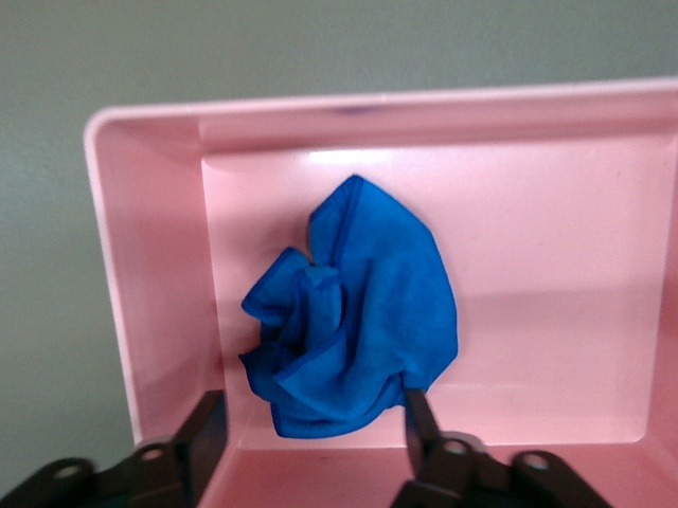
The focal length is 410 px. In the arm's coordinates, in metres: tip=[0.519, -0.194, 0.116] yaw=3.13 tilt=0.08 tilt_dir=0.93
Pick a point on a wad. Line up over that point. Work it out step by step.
Wad: at (356, 316)
Spot straight below the gripper: (328, 328)
Offset right in the picture ≈ 0.017 m
Offset up in the picture ≈ 0.005 m
Picture right, in the arm's axes = (cos(yaw), sin(yaw)) = (cos(3.13), sin(3.13)) = (-1.000, 0.012)
Picture up, in the arm's axes = (-sin(yaw), cos(yaw)) = (-0.012, -1.000)
Move = offset right × picture right + offset up × picture up = 0.017 × (-1.000, 0.012) + 0.005 × (-0.012, -1.000) = (-0.017, -0.005) m
Goal = tip + move = (0.519, -0.194) + (-0.017, -0.005) = (0.502, -0.199) m
Distance to move = √((-0.017)² + (-0.005)²) = 0.018 m
Already lined up (within 0.02 m)? 0.018 < 0.02, so yes
